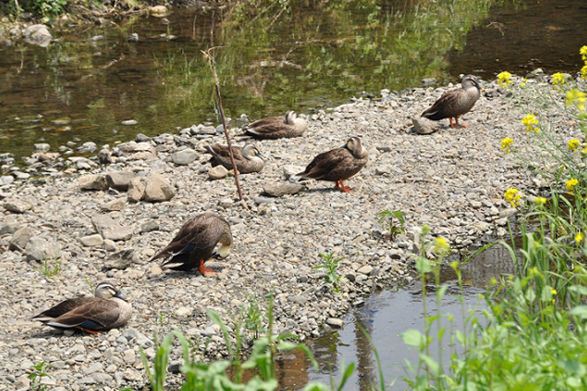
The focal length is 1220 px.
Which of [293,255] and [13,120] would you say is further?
[13,120]

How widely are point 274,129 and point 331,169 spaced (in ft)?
14.0

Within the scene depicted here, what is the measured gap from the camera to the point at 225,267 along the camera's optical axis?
12.4 meters

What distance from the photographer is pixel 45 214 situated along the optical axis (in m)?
14.9

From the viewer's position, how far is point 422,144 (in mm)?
18045

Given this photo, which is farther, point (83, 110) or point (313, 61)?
point (313, 61)

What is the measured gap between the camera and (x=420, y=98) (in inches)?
881

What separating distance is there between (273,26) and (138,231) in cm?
2189

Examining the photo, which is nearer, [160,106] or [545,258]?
[545,258]

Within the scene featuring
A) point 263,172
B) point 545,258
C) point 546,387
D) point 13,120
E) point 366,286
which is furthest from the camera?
point 13,120

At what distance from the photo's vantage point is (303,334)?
1056 centimetres

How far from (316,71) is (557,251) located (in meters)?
18.6

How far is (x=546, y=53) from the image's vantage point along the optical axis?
87.7 feet

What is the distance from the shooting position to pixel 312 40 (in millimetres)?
31882

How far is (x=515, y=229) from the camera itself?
45.0ft

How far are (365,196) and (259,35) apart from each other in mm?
18759

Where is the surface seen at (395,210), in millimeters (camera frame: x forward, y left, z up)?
(14508, -1213, -178)

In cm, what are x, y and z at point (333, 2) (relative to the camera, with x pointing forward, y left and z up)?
(4045, -131, 639)

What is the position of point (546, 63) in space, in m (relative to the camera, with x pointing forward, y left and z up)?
(25.27, -5.23, 2.73)

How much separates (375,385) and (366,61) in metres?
19.6

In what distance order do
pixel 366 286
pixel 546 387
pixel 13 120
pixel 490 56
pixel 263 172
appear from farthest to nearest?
pixel 490 56 → pixel 13 120 → pixel 263 172 → pixel 366 286 → pixel 546 387

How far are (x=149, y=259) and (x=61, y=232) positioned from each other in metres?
1.67

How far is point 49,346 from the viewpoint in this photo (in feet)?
32.7
